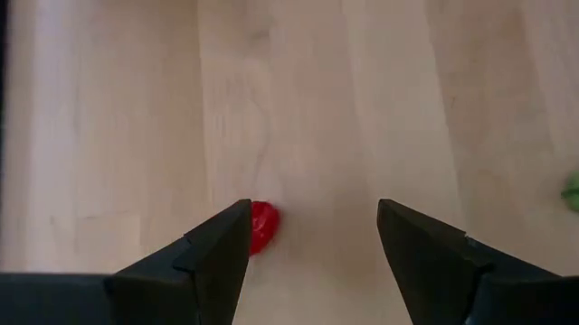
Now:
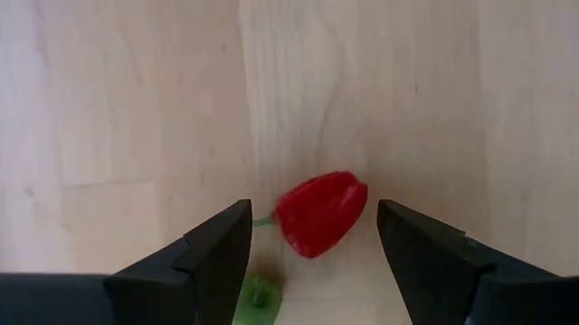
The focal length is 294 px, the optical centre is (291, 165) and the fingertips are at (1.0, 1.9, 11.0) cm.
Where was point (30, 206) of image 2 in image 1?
[52, 230]
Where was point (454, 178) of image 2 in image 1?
[346, 209]
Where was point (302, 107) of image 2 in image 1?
[241, 162]
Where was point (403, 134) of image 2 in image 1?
[309, 179]
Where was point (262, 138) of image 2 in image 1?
[214, 183]
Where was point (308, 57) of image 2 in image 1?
[246, 128]
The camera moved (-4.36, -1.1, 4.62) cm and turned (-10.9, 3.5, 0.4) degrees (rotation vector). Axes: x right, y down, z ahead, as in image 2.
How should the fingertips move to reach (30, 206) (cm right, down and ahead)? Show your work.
Same point in image 1: (52, 230)
Lens distortion: small
Corrected for the turn = (52, 230) rotated by (10.9, -3.5, -0.4) degrees = (27, 177)
Shift in y = 177 - 206 = -29 px
Pixels from centre = 177 - 165 = 12 px
Depth = (focal length · move down - pixels from centre · move ahead) / shift = (294 · (-1.1) - 12 · 4.62) / (-29) = (-323.4 - 55.44) / (-29) = -378.84 / (-29) = 13.1 cm
Right of the camera ≈ -11.8 cm
Down from the camera ≈ 1.8 cm
Offset = (right, down, depth) - fingertips = (-11.8, 1.8, 13.1) - (1.0, 1.9, 11.0) = (-12.8, -0.1, 2.1) cm
Between the fingers? no
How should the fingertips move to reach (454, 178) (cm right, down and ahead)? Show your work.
Same point in image 1: (346, 209)
Lens distortion: small
Corrected for the turn = (346, 209) rotated by (10.9, -3.5, -0.4) degrees = (327, 152)
Shift in x = 327 - 454 = -127 px
Pixels from centre = 327 - 291 = 36 px
Depth = (focal length · move right - pixels from centre · move ahead) / shift = (294 · (-4.36) - 36 · 4.62) / (-127) = (-1281.84 - 166.32) / (-127) = -1448.16 / (-127) = 11.4 cm
Right of the camera = (x - centre x) · depth / focal length = (454 - 291) · 11.4 / 294 = 6.3 cm
Down from the camera = (y - centre y) · depth / focal length = (178 - 165) · 11.4 / 294 = 0.5 cm
Offset = (right, down, depth) - fingertips = (6.3, 0.5, 11.4) - (1.0, 1.9, 11.0) = (5.3, -1.4, 0.4) cm
Between the fingers? no
